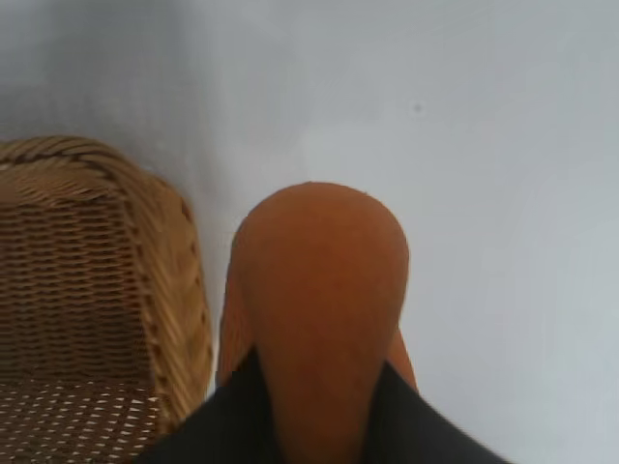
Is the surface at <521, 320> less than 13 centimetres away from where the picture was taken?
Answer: no
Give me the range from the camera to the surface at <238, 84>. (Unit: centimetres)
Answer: The camera is 29.4 centimetres from the surface at <238, 84>.
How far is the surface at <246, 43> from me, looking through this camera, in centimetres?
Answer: 29.0 centimetres, roughly.
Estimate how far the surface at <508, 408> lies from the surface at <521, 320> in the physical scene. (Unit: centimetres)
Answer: 5.5 centimetres
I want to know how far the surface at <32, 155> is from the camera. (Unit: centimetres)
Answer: Close to 22.5 centimetres.
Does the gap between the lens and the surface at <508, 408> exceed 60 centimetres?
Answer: no
